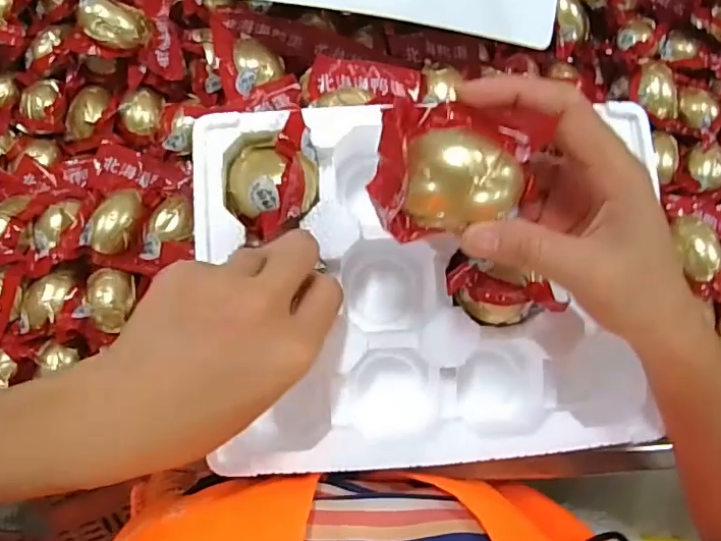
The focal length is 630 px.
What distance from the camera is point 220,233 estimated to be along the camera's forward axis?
330 millimetres

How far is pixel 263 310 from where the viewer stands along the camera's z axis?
25.7 centimetres

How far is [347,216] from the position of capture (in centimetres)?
34.2

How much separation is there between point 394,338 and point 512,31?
0.27 metres

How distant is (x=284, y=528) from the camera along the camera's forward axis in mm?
283

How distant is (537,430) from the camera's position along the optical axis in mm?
335

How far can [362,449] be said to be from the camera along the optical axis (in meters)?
0.33

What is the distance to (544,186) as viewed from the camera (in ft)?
0.97

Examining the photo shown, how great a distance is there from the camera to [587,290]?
0.848ft

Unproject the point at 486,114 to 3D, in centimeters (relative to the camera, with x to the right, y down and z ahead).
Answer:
(5.2, -6.3, 24.8)

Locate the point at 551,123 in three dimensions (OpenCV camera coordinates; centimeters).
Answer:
(8.0, -6.1, 24.9)

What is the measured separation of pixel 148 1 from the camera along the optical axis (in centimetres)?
49.4

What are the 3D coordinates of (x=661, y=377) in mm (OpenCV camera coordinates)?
(157, 53, 295)
